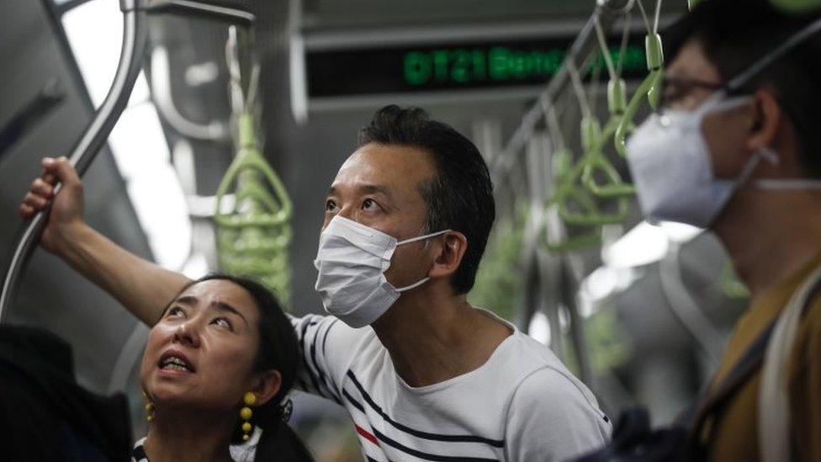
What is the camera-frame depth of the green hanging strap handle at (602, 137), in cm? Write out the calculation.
Opposite edges: (610, 80), (619, 196)
Real size across the view ≈ 36.2 cm
Apparent size = √((619 - 610)² + (196 - 80)²) = 116 px
Focal length ≈ 1230 px
Distance from the camera = focal length × real size / apparent size = 1230 × 36.2 / 116 = 383.8 cm
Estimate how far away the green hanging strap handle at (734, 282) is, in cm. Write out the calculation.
Opposite edges: (725, 262), (748, 298)
Real size across the view ≈ 22.6 cm
Apparent size = √((748 - 725)² + (298 - 262)²) = 43 px
Distance from the camera = focal length × real size / apparent size = 1230 × 22.6 / 43 = 646.5 cm
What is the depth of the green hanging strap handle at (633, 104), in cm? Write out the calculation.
Opposite edges: (659, 35), (621, 155)
Real size across the view ≈ 27.9 cm
Apparent size = √((659 - 621)² + (155 - 35)²) = 126 px
Distance from the camera = focal length × real size / apparent size = 1230 × 27.9 / 126 = 272.4 cm
